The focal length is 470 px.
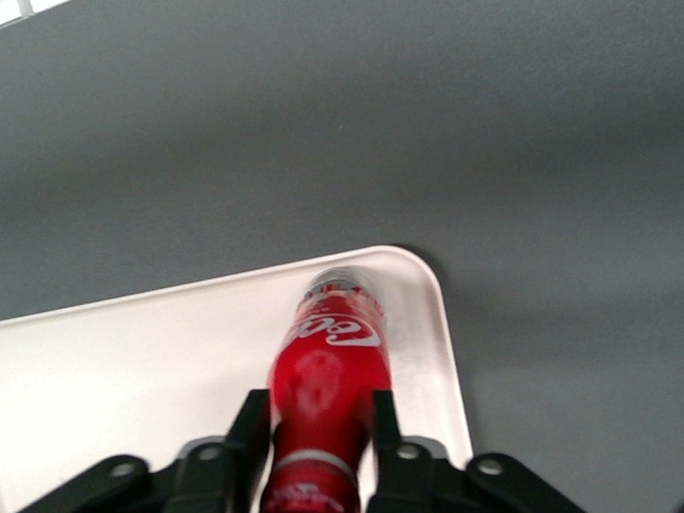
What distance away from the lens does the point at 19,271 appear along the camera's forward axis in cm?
33.2

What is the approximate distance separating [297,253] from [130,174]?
0.412 ft

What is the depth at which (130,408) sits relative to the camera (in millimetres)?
328

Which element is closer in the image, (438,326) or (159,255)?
(438,326)

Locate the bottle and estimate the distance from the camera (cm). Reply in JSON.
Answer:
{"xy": [323, 388], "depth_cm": 14.3}

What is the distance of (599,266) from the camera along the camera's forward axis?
0.885 feet

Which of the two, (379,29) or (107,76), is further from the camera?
(107,76)

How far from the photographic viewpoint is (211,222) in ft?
0.999

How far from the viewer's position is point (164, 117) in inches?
11.93

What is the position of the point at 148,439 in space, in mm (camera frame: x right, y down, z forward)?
(-137, 130, 328)

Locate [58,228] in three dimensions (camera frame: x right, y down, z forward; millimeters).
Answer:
(-198, -20, 324)

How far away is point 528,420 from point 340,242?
0.522 feet

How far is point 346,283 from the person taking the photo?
24.8 cm

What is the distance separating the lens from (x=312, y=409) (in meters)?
0.137

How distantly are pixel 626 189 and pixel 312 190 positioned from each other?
0.183m

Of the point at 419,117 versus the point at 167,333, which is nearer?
the point at 419,117

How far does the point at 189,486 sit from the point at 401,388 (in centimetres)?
21.5

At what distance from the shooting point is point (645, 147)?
0.260 m
